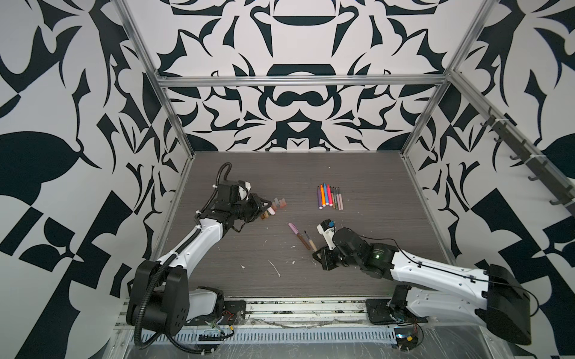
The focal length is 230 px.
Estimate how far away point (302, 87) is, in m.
0.99
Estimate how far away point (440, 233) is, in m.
0.98
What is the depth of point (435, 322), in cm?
73.0
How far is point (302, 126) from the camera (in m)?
1.15
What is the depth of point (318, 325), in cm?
73.1
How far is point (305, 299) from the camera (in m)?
0.78
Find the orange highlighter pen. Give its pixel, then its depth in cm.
(323, 201), 102.2 cm
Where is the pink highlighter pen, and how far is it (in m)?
(330, 202), 1.019 m
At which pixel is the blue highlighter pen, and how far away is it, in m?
(326, 202), 1.021 m
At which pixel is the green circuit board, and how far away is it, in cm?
(406, 337), 71.9 cm
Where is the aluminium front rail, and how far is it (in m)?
(258, 312), 0.764 m
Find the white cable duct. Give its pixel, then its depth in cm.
(236, 334), 71.5 cm
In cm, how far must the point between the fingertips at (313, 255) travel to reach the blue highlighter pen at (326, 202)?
29.3
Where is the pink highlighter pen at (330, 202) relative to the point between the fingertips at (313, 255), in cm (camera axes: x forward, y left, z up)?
23.1, -10.0, 15.8
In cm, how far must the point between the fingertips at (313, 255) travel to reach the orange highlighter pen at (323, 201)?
29.3
